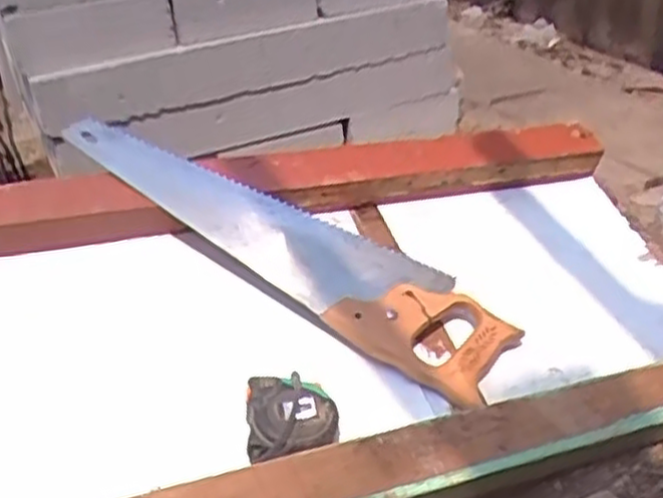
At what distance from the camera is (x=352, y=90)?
1.150 metres

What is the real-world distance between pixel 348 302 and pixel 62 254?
0.932 feet

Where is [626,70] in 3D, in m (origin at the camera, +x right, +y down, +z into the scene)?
(0.875, -0.528, 2.249)

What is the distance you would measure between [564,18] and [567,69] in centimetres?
36.2

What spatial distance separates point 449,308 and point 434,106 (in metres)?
0.573

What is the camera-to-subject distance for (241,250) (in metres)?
0.734

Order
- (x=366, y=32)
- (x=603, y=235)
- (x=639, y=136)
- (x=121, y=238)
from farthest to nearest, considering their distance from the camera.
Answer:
(x=639, y=136)
(x=366, y=32)
(x=603, y=235)
(x=121, y=238)

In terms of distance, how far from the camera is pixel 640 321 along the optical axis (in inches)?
31.27

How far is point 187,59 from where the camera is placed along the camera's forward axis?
1.112 metres

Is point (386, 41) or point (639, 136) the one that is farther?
point (639, 136)

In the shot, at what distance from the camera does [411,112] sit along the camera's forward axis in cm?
119.6

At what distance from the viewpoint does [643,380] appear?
674 mm

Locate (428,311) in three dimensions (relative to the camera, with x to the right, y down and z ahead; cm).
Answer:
(9.0, 5.8, 70.9)

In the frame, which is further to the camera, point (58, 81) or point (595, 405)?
point (58, 81)

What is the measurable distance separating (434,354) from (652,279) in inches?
11.43

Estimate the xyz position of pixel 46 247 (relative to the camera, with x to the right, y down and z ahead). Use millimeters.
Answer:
(-270, -1, 734)

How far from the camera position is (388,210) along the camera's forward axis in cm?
83.8

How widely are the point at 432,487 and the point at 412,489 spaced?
1.6 centimetres

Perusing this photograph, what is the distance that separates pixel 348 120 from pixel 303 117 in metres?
0.073

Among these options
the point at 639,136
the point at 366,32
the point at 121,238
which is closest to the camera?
the point at 121,238

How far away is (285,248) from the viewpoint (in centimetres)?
73.7

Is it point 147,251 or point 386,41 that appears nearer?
point 147,251

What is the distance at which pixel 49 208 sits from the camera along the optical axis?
28.59 inches
